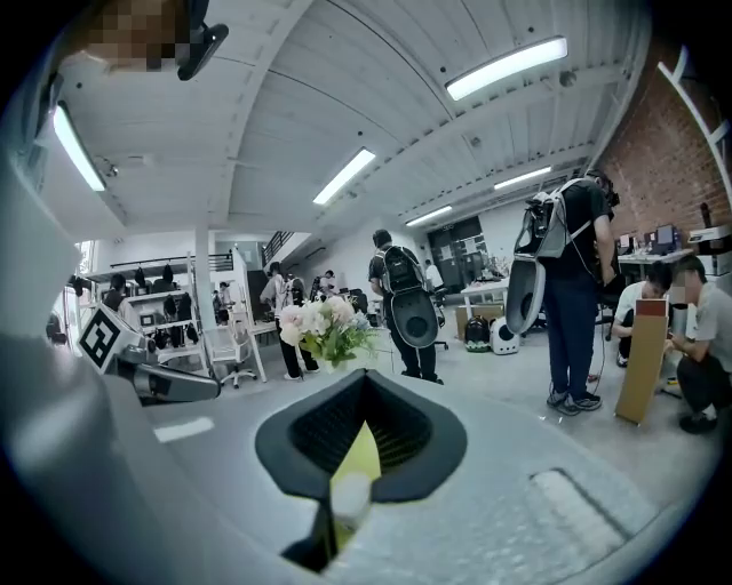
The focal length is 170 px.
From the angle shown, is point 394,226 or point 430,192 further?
point 394,226

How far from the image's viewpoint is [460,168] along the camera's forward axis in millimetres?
2568

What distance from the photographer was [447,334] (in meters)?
2.69

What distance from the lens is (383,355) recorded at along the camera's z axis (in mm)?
2439

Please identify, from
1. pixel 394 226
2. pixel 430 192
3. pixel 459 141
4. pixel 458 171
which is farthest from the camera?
pixel 394 226

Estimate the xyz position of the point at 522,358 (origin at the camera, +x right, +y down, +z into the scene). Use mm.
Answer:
(1605, 727, 1362)

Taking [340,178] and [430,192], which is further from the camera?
[430,192]

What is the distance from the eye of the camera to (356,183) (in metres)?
2.73

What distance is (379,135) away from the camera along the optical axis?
1748 millimetres

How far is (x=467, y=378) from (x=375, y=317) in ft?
8.80

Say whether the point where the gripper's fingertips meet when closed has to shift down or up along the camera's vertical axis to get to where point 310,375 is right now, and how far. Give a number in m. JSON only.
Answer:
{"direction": "down", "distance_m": 1.121}

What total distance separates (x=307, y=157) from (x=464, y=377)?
3.15 m

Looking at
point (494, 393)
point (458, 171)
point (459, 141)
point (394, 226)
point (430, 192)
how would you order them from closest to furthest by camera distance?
point (494, 393) → point (459, 141) → point (458, 171) → point (430, 192) → point (394, 226)

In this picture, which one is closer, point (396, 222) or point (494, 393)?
point (494, 393)

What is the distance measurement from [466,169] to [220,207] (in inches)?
176.24

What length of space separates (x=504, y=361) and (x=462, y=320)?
85.6 cm

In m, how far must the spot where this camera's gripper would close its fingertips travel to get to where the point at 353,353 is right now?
0.27

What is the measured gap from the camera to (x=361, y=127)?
1.59 metres

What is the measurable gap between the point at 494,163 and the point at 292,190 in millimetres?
3695

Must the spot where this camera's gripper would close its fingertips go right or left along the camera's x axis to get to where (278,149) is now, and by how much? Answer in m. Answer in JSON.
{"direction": "left", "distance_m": 1.062}

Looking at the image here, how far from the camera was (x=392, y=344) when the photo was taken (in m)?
2.84

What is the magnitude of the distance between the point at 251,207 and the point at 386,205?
2.80 metres

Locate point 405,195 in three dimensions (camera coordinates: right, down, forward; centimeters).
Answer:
(84.1, -199.0, 344.6)

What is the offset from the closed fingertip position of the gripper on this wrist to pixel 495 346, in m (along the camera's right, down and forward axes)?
(1.427, 0.595, 1.490)

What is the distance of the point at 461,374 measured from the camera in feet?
4.89

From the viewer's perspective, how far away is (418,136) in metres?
1.80

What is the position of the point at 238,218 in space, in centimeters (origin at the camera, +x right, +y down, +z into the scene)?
(-240.1, -130.0, 270.0)
